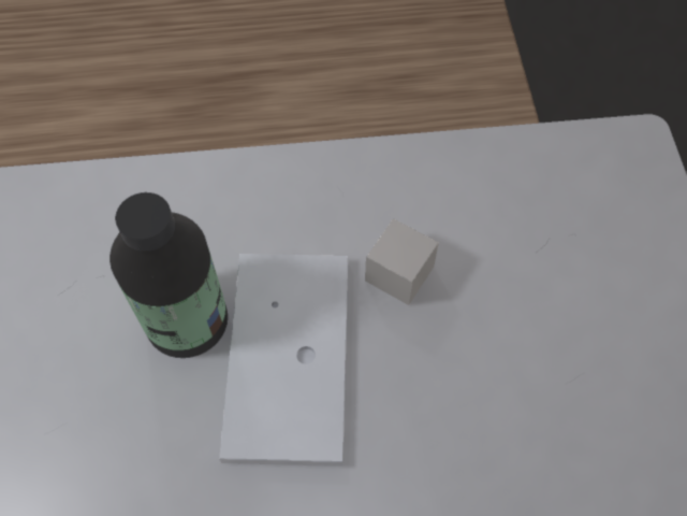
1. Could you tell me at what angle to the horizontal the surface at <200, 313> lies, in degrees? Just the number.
90
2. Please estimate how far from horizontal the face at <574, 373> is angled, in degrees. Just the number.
0
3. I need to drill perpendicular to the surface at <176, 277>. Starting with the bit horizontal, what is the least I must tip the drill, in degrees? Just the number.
30
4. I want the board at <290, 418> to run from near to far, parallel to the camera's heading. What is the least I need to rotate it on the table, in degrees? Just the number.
2
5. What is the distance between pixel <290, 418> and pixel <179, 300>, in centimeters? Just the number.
11
